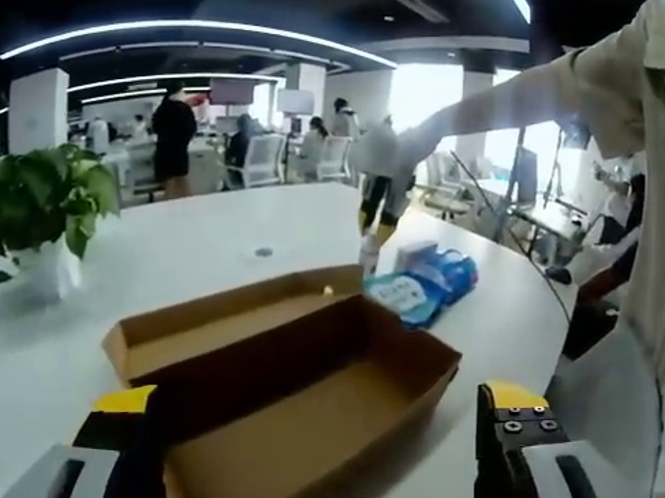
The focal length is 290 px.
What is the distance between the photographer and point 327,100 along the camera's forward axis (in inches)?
245.02

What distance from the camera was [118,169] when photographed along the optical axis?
2.317 meters

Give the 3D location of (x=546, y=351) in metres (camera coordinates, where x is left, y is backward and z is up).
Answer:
(-0.391, -0.390, -0.178)

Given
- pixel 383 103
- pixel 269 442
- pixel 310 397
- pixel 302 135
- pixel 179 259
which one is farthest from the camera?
pixel 383 103

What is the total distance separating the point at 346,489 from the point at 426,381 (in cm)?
15.3

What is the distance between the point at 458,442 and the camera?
24.9 cm

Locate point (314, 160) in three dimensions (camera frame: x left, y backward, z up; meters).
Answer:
(0.202, -3.279, 1.044)

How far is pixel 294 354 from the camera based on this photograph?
315 millimetres

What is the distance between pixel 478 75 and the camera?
4007mm

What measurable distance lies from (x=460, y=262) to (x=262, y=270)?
1.322ft

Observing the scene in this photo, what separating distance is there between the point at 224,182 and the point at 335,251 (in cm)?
258.5

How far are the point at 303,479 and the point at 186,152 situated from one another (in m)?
2.895

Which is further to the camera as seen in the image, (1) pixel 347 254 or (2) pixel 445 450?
(1) pixel 347 254

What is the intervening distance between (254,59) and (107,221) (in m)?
6.261

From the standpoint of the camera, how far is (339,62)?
541.0cm

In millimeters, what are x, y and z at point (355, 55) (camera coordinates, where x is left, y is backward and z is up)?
(-518, -4996, 4025)

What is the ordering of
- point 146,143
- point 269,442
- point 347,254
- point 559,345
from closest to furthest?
point 269,442
point 559,345
point 347,254
point 146,143

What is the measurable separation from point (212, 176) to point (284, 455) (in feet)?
10.139

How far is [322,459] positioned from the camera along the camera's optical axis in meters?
0.230

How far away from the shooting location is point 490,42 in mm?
2934

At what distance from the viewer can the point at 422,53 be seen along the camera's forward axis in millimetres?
4285

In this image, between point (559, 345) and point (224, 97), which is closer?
point (559, 345)

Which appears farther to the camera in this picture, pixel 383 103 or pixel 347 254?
pixel 383 103
